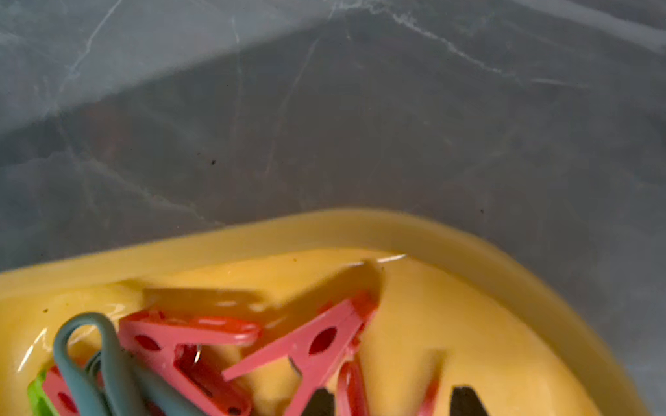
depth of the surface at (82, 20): 7.4 in
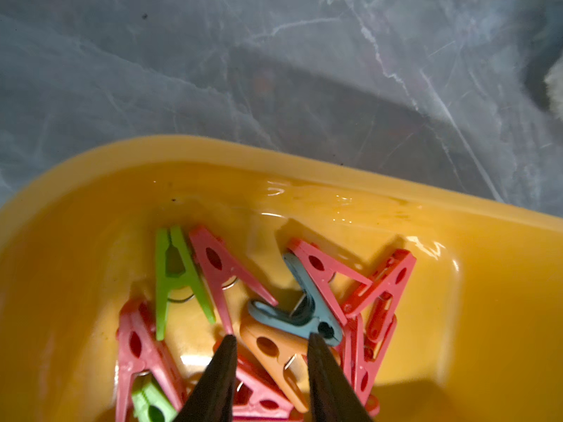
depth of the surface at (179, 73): 4.5 in
